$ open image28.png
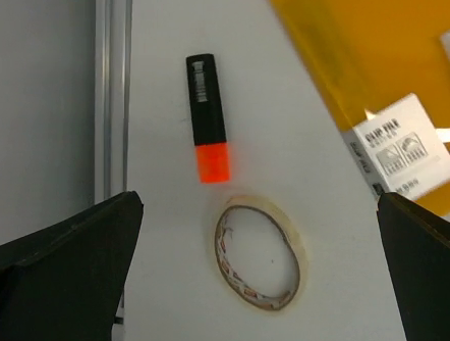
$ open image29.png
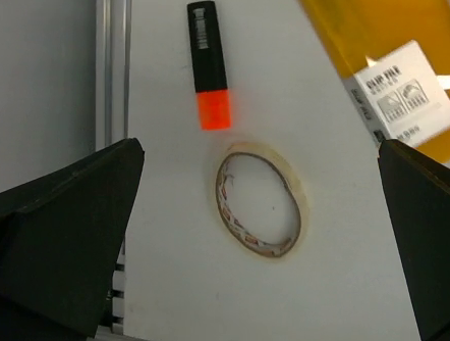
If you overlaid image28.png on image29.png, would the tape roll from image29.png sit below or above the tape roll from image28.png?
Above.
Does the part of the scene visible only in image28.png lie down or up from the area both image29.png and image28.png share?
Up.
